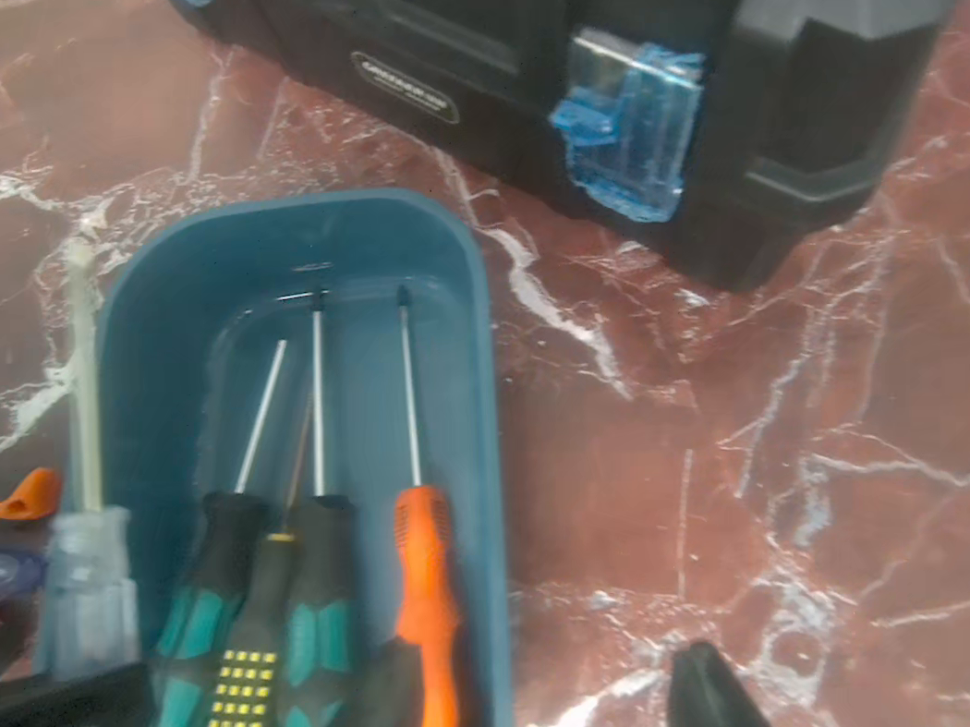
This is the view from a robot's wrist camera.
### how much do we shift the wrist sideways to center the fingers on the orange screwdriver near (430, 620)
Measured sideways from the fingers, the position of the orange screwdriver near (430, 620) is 4.6 cm to the left.

### What is the depth value of the orange screwdriver near (430, 620)?
The z-distance from the camera to the orange screwdriver near (430, 620) is 24.8 cm.

